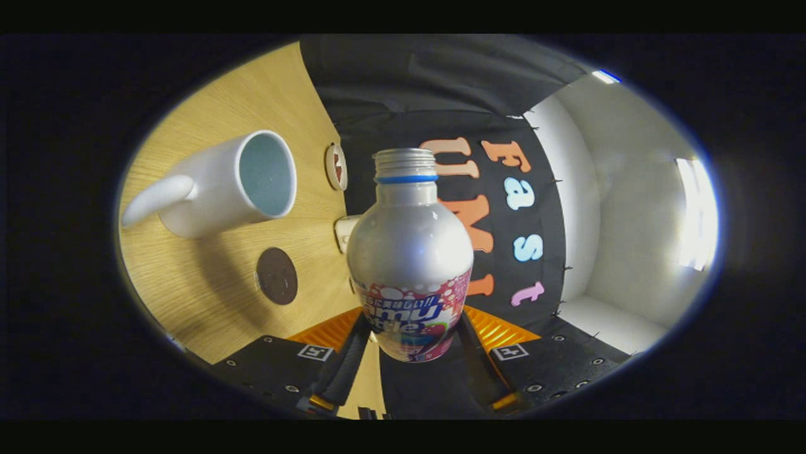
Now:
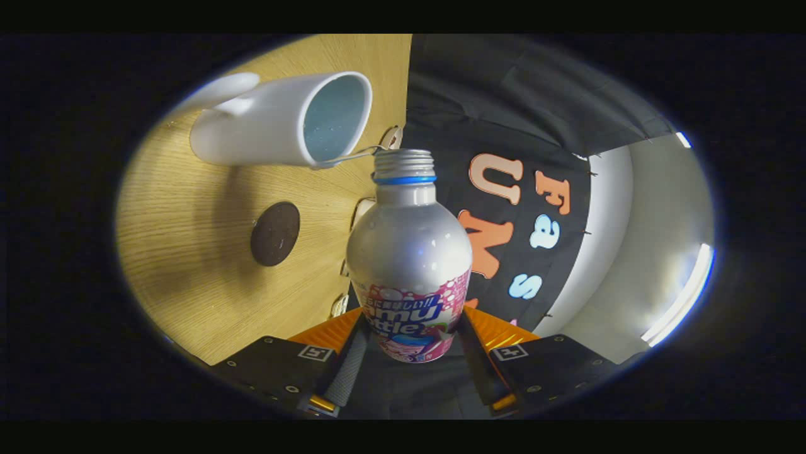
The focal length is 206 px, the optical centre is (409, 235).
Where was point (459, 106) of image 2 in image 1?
[386, 106]
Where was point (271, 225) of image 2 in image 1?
[269, 271]
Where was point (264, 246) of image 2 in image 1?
[273, 290]
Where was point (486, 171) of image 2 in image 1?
[437, 157]
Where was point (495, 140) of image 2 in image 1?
[430, 126]
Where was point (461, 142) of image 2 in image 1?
[400, 138]
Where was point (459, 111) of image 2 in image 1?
[387, 112]
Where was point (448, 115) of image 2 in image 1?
[378, 118]
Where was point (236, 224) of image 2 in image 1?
[241, 279]
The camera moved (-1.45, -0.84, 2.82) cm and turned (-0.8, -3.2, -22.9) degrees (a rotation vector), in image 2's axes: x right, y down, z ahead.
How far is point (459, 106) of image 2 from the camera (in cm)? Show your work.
Same point in image 1: (386, 106)
Lens distortion: too large to triangulate
Estimated depth ≈ 64.6 cm
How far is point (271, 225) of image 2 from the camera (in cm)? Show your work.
Same point in image 1: (269, 271)
Lens distortion: too large to triangulate
Estimated depth ≈ 20.2 cm
